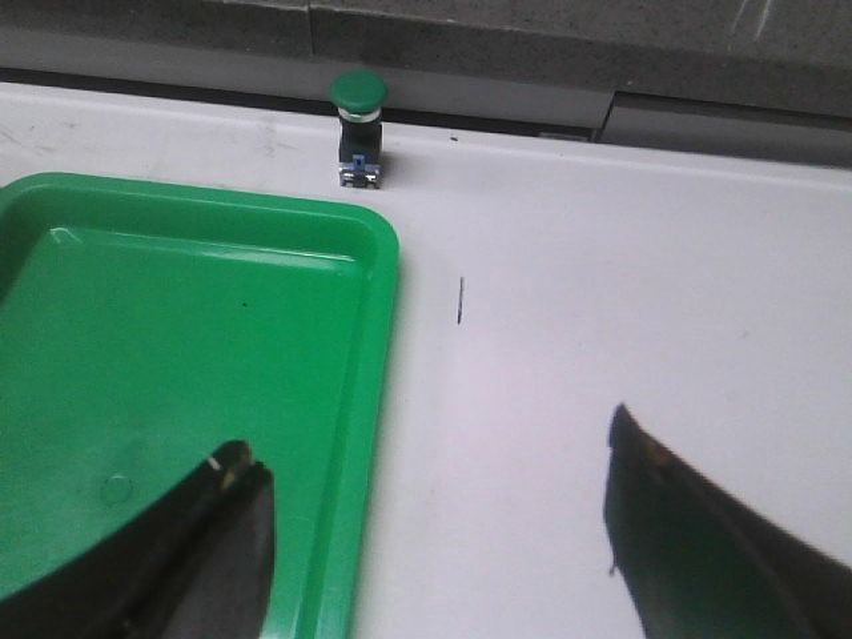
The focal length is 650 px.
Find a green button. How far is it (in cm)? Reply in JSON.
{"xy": [360, 92], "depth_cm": 43.3}
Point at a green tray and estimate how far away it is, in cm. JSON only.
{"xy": [179, 320], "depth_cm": 40.7}
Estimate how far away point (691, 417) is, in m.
0.395
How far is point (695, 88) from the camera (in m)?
0.472
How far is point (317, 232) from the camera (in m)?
0.434
